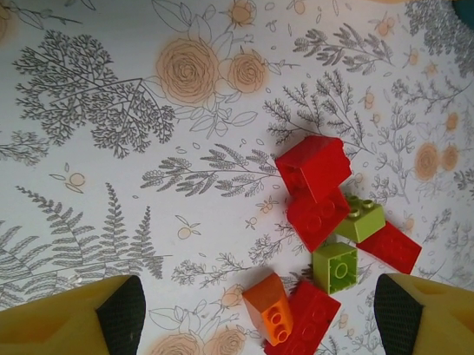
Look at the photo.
[request] To swap the red lego at (387, 244) and the orange brick at (266, 300), which way should someone at the camera slide the red lego at (387, 244), right or left?
[reply] left
[request] Of the two sideways gaps around the red lego at (387, 244), is the gap to the left border the larger one?
[reply] yes
[request] Dragging the light green lego at (333, 260) to the left in the image: toward the centre or away from the centre?
[reply] toward the centre
[request] If you covered the half of the photo that does show the light green lego at (333, 260), which half would stay visible, right or left?
[reply] left
